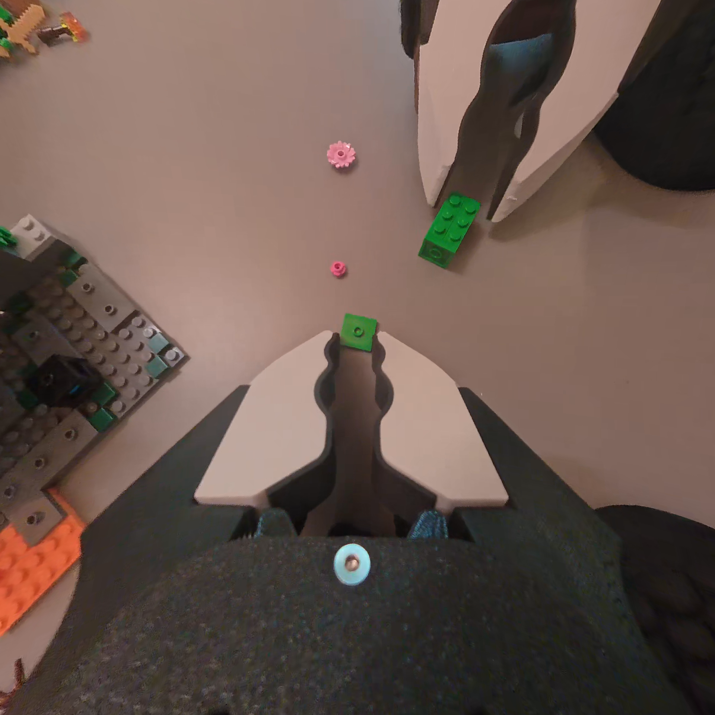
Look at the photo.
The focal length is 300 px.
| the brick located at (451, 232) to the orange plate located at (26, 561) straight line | 23 centimetres |
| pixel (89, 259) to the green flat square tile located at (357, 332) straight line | 14 centimetres |
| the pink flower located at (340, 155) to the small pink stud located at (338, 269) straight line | 7 centimetres |
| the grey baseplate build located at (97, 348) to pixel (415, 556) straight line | 17 centimetres |
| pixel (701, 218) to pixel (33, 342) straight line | 34 centimetres |
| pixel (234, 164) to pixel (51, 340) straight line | 13 centimetres |
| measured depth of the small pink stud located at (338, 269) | 15 centimetres |
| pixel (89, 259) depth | 16 centimetres |
